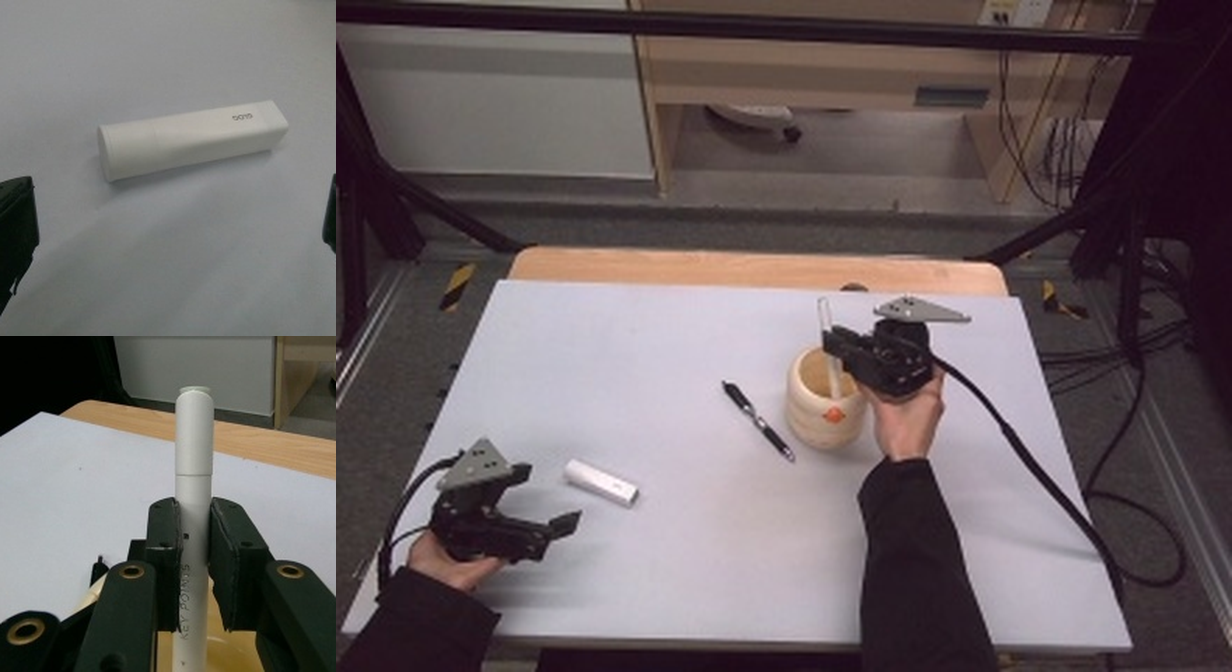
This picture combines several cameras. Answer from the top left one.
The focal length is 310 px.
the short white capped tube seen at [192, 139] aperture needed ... 2.4 cm
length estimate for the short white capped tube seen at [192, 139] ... 9.1 cm
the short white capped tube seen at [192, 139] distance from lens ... 13.6 cm
